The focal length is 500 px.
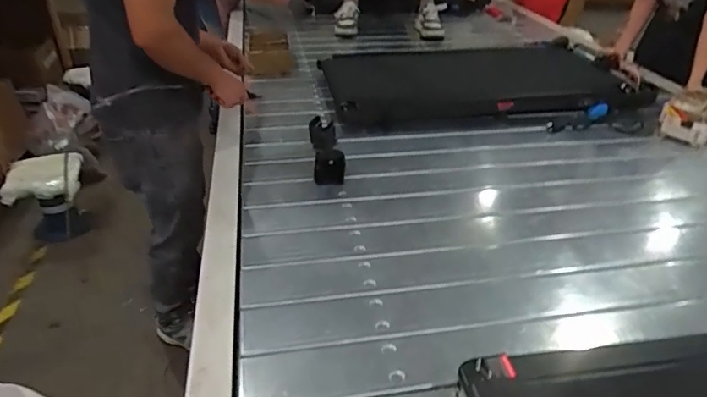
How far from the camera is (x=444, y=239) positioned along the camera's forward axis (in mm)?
1049

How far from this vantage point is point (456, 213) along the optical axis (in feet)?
3.755

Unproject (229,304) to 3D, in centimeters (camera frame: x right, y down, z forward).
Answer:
(-21.8, 18.7, 88.1)

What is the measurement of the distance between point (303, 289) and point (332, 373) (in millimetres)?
195

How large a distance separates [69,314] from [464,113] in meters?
1.694

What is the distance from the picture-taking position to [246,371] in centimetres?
74.6

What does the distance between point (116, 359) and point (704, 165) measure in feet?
6.667

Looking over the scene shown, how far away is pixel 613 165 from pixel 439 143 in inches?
19.42

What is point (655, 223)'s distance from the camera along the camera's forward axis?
1.142m

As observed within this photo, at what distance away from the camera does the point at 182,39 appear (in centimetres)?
111.0

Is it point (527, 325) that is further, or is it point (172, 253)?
point (172, 253)

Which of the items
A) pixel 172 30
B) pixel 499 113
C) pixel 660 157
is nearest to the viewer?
pixel 172 30

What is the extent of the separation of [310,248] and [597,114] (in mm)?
1140

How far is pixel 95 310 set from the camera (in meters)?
1.965

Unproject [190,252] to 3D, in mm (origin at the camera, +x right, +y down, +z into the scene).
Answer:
(-488, 163, 1501)

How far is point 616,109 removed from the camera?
165.8 cm

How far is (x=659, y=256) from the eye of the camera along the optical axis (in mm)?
1021

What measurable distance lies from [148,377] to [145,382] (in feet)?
0.070

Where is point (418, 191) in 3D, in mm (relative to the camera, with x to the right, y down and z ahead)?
(158, -17, 1217)

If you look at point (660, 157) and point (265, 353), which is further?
point (660, 157)

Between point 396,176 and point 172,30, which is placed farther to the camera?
point 396,176

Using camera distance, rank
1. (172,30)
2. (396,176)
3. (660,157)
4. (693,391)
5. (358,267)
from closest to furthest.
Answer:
(693,391), (358,267), (172,30), (396,176), (660,157)

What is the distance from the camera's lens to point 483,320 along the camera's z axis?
0.845 m
